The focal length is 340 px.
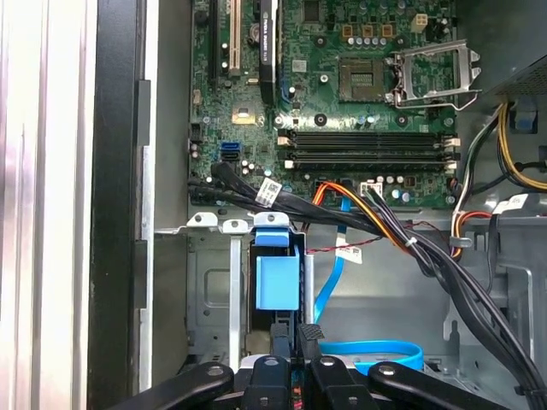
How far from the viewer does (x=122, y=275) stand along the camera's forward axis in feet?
0.50

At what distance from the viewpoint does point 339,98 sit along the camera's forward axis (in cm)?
31.1

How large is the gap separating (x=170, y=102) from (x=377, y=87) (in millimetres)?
185

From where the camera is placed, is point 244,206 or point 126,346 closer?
point 126,346

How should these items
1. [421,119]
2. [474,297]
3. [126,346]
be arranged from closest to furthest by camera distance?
[126,346], [474,297], [421,119]

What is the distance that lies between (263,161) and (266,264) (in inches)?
6.32

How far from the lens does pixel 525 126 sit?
0.32m

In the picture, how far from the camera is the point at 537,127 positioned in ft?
1.05

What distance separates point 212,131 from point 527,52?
9.75 inches

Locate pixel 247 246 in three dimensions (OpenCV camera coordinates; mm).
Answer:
(-12, 19, 176)

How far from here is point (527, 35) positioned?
0.23 m

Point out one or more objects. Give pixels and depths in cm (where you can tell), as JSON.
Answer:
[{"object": "disk", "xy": [278, 283], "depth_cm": 16.6}, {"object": "blue data cable", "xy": [385, 350]}]

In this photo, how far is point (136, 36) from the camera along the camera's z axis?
0.513 feet

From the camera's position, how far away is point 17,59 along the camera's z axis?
337 millimetres

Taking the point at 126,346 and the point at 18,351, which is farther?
the point at 18,351

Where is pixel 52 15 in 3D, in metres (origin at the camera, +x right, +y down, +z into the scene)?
(-0.222, -0.196, 0.339)

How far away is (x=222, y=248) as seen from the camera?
32.1 cm

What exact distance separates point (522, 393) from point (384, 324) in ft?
0.44
